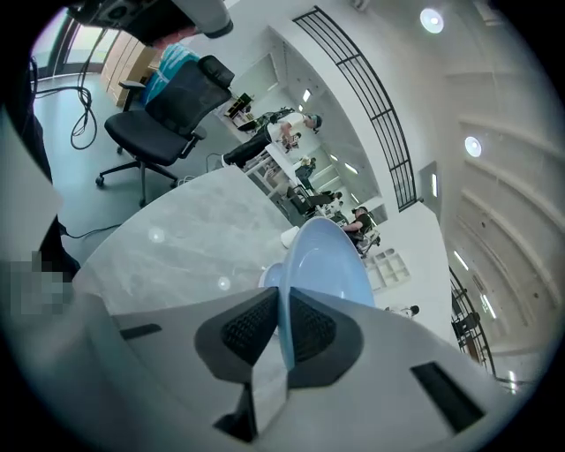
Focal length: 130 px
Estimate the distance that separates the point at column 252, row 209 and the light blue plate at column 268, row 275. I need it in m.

Around 0.30 m, point to point.

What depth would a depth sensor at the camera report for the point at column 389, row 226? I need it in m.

3.41 m, roughly.

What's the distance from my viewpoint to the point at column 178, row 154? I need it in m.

Close to 0.67 m.

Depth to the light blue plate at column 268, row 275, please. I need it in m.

Maybe 0.41 m.

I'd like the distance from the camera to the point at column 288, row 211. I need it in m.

3.27 m or so.

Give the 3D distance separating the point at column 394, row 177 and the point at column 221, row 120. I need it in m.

About 5.19 m apart.

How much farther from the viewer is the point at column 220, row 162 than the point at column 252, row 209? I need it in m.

Depth difference is 1.25 m.

